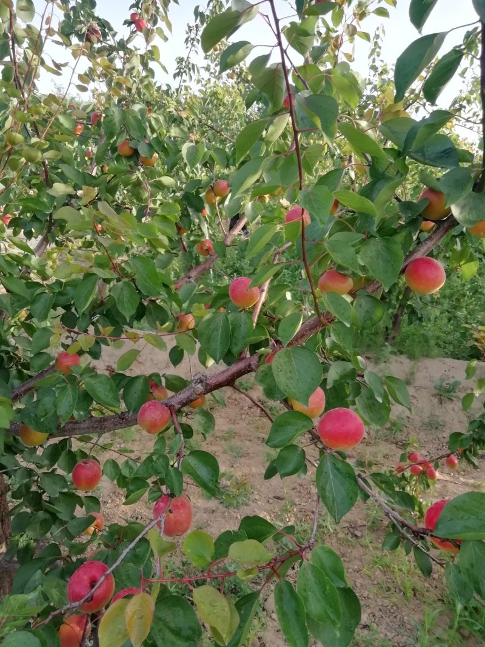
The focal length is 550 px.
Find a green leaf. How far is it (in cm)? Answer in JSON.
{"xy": [336, 485], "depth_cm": 48.0}
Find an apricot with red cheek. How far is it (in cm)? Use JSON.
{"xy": [341, 429], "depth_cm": 55.5}
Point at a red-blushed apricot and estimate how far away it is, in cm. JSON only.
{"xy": [433, 522], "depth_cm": 58.5}
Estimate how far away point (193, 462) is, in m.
0.552
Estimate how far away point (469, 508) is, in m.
0.414
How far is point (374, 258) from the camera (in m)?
0.538
